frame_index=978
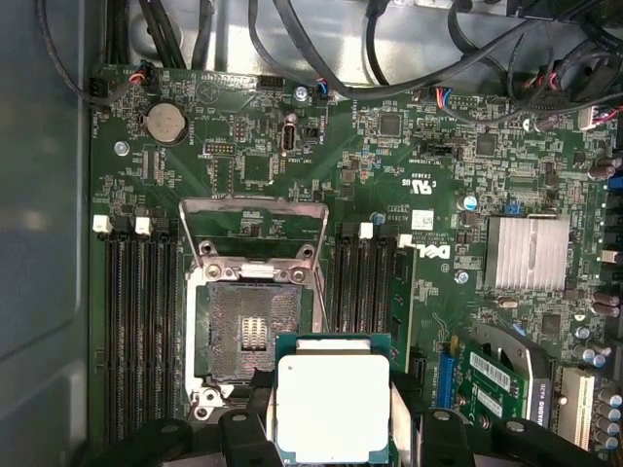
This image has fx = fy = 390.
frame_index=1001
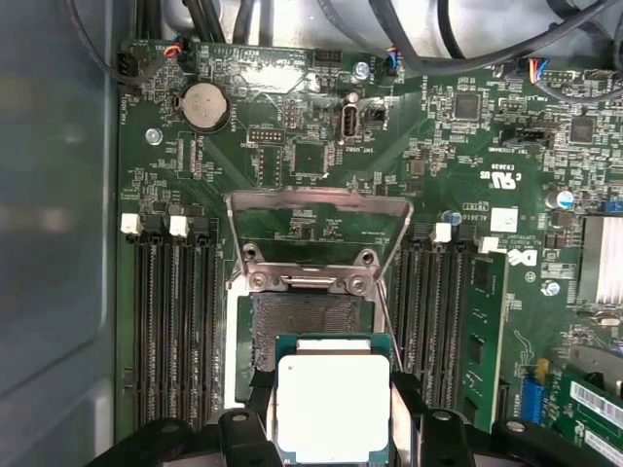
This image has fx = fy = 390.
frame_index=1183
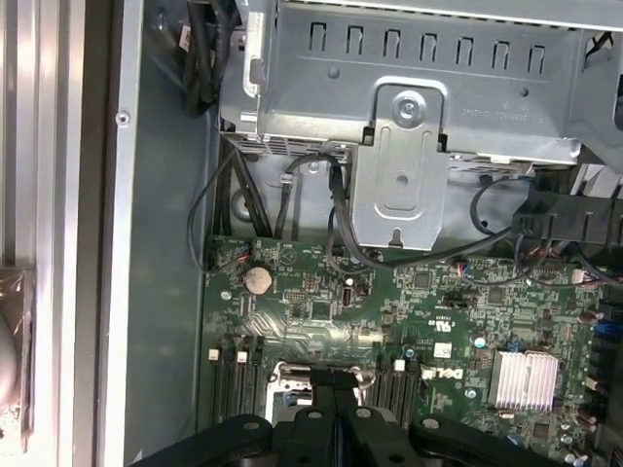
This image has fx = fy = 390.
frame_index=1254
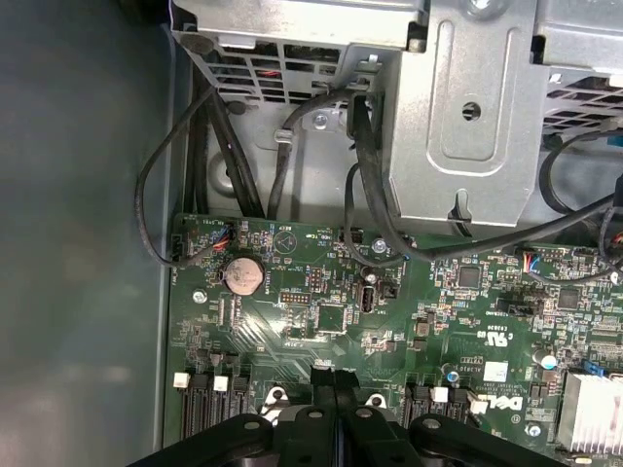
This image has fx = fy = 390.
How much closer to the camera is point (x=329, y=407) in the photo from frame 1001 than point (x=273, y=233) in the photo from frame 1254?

6.4 cm

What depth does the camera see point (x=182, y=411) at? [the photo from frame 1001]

18.9 cm

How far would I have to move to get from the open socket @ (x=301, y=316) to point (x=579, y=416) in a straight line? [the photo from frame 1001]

12.7 cm

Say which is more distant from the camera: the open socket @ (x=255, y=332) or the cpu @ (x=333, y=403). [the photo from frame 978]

the open socket

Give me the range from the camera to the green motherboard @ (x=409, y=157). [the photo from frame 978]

22.5 cm

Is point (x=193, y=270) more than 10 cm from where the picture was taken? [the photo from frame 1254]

yes

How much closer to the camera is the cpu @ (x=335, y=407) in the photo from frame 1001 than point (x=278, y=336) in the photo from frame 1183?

15.1 cm

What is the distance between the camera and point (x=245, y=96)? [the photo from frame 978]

21.3 cm

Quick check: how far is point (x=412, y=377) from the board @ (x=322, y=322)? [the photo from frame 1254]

6.1 cm

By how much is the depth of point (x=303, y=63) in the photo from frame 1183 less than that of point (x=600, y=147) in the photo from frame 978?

3.7 cm

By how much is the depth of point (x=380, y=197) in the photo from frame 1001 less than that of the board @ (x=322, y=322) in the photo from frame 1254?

2.9 cm

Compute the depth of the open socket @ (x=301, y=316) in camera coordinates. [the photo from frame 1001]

18.4 cm

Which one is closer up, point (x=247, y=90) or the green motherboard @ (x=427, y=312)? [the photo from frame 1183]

point (x=247, y=90)

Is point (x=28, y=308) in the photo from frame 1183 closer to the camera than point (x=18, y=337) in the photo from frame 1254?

no

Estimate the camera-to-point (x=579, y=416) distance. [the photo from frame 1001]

16.2 cm

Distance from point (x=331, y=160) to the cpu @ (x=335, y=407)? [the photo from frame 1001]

10.9 cm

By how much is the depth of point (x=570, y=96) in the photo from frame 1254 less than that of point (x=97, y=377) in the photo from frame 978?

5.7 cm

